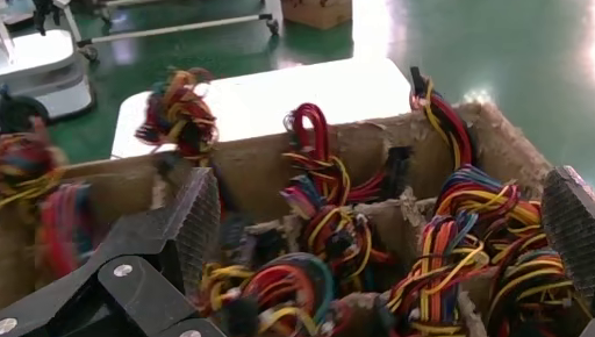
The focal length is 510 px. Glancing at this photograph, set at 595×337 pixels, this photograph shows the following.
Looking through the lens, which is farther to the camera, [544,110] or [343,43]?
[343,43]

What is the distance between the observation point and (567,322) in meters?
0.31

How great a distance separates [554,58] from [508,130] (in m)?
2.48

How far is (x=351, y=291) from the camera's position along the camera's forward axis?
0.35m

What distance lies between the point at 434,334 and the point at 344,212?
110mm

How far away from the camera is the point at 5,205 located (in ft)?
1.22

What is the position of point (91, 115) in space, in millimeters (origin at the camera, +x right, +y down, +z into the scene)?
(-962, -250, 2473)

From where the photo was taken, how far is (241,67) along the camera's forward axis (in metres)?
2.74

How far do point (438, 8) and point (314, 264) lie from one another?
10.400 ft

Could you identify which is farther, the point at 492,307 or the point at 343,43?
the point at 343,43

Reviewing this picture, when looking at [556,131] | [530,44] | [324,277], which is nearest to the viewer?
[324,277]

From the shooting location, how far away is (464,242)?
0.29 metres

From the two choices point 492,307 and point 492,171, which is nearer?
point 492,307

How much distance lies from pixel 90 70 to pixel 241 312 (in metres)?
2.88

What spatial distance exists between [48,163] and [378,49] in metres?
2.56

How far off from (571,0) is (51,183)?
3.48m

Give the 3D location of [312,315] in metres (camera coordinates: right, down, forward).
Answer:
(0.009, 0.081, 0.283)

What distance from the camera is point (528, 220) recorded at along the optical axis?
31.6cm

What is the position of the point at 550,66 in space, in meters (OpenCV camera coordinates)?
(1.288, -0.518, 2.456)

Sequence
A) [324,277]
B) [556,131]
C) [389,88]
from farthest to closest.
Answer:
[556,131], [389,88], [324,277]

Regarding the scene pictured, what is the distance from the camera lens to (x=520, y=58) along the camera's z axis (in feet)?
8.35

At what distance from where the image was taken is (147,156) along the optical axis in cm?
41.9

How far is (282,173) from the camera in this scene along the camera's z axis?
43.4 centimetres
